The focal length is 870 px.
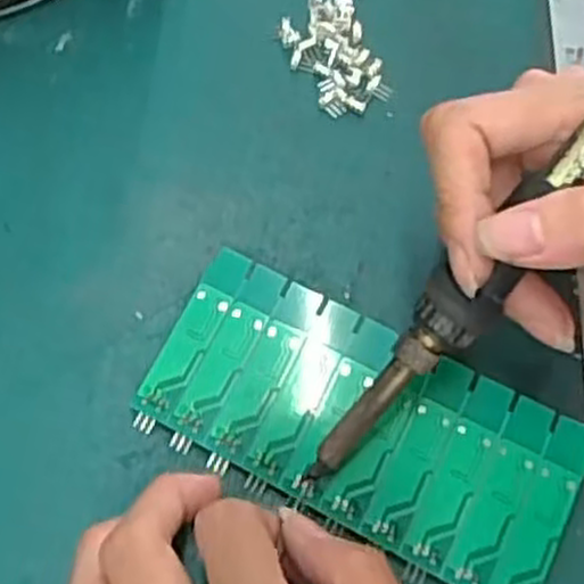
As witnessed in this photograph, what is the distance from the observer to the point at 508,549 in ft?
0.927

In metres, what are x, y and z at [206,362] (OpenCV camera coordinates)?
(-0.029, 0.023, 0.299)

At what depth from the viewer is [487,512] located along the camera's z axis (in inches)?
11.26

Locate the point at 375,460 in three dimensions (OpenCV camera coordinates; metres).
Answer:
(0.026, 0.053, 0.291)

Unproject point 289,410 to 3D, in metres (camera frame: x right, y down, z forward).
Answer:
(-0.001, 0.038, 0.296)

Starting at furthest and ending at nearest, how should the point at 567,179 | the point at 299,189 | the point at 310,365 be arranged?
the point at 299,189 > the point at 310,365 > the point at 567,179

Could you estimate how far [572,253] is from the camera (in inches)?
9.14

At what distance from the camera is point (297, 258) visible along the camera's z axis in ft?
1.064

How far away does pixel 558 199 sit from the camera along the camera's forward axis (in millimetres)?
234

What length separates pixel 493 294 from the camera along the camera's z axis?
0.820ft

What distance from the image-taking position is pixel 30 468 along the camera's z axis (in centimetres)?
29.2

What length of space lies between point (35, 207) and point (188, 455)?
114mm

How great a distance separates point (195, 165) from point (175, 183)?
0.011 m

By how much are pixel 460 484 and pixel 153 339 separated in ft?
0.371

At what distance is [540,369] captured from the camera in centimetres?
29.8

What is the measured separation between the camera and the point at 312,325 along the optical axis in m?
0.304

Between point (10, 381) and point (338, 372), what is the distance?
0.370 feet

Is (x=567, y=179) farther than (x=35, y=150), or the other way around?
(x=35, y=150)

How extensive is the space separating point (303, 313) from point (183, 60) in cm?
12.8

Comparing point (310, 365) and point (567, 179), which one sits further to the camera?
point (310, 365)

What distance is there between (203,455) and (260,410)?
24 millimetres

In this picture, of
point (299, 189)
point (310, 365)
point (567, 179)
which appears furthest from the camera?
point (299, 189)
